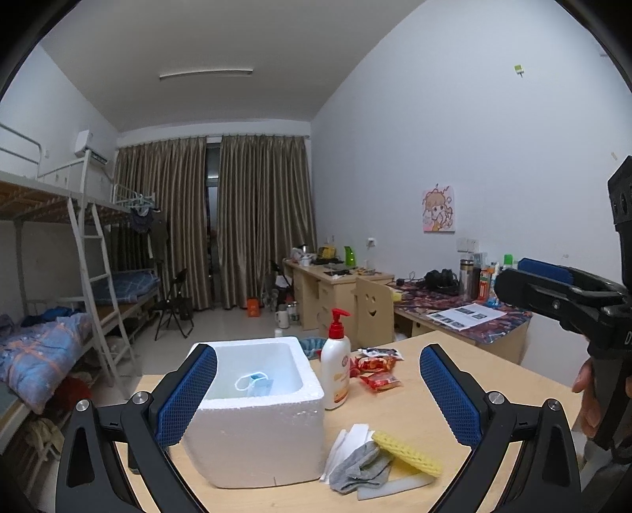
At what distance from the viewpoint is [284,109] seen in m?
3.133

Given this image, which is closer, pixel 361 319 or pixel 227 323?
pixel 361 319

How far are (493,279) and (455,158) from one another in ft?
2.568

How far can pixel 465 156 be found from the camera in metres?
1.147

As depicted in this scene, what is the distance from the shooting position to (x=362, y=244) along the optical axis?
2.483 metres

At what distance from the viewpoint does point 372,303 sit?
1.196 metres

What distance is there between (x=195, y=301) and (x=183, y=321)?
50.9 centimetres

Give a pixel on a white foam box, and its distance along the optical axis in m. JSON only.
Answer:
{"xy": [253, 426], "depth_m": 0.212}

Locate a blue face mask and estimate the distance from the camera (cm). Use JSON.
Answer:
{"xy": [255, 385], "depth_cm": 34.4}

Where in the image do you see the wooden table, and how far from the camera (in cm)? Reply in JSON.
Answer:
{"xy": [415, 395], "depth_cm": 43.7}

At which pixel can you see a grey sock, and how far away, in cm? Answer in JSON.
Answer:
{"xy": [358, 468], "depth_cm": 22.5}

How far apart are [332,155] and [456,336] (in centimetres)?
289.4

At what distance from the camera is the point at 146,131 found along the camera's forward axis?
8.968 feet

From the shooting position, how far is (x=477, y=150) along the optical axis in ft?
3.438

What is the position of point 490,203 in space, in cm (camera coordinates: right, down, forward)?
(95.3, -39.2, 105.2)

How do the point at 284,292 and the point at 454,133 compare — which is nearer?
the point at 454,133

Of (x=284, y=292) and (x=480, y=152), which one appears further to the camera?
(x=284, y=292)

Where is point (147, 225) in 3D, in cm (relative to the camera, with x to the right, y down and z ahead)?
(-197.2, -57.4, 228.5)

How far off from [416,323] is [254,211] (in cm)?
314.8

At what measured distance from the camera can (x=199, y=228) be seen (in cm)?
329.4

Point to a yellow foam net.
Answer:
(407,454)

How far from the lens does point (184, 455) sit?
0.866 ft
